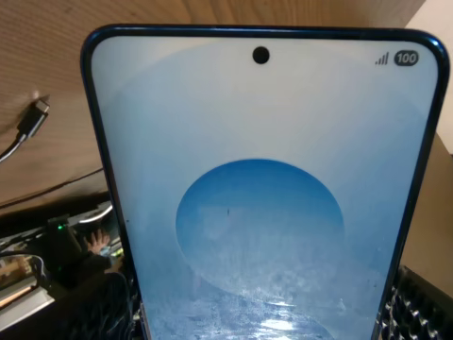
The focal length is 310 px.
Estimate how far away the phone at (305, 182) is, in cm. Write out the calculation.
Actual size ≈ 7.9 cm
Edges: (108, 182), (421, 182)
Size in the image = 421 − 108 = 313 px
Distance from the camera = focal length × actual size / size in the image = 310 × 7.9 / 313 = 7.8 cm
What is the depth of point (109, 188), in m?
0.080
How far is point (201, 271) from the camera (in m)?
0.089
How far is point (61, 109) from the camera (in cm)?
24.6
